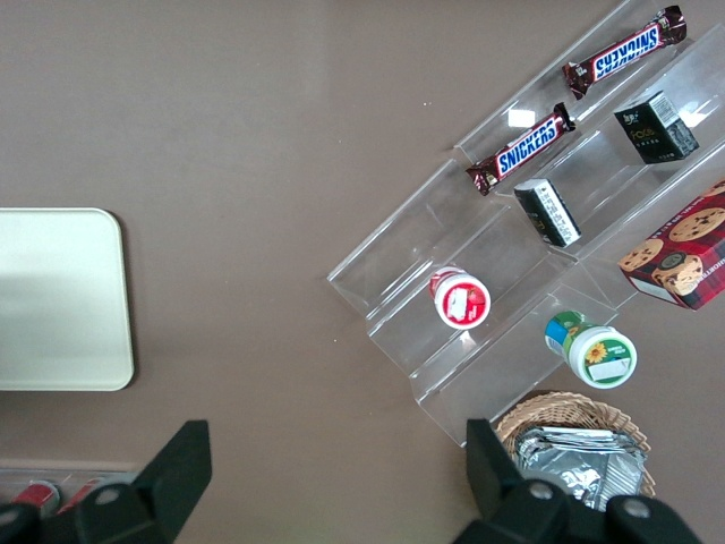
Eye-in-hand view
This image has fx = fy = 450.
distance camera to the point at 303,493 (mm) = 672
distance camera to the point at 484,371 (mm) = 528
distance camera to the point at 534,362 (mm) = 523
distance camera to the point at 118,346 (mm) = 636
